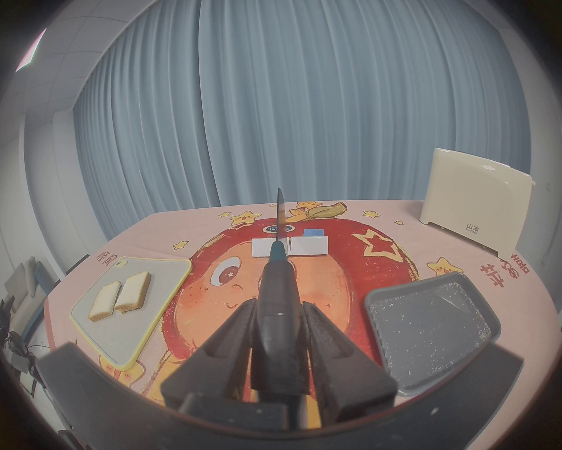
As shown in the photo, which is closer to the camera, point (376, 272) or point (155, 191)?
point (376, 272)

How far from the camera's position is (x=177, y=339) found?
119 millimetres

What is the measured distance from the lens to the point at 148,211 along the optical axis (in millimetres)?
1233

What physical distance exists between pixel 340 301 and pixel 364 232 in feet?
0.527

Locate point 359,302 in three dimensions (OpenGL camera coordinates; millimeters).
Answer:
(85, -83, -143)

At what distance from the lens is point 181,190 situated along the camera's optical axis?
1.070 m

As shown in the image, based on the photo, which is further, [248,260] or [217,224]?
[217,224]

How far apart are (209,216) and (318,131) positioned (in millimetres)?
710

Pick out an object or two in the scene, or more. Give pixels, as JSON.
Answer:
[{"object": "grey tray", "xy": [409, 351]}]

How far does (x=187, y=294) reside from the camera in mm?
176

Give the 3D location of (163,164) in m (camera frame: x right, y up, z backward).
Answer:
(-0.930, 0.484, -0.967)

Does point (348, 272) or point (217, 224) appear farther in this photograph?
point (217, 224)

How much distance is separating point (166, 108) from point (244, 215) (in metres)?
1.161

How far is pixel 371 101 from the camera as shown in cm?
60.6

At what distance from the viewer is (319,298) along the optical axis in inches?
6.15

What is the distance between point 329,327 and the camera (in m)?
0.062

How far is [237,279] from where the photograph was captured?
0.197 m

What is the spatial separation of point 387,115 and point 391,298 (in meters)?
0.961
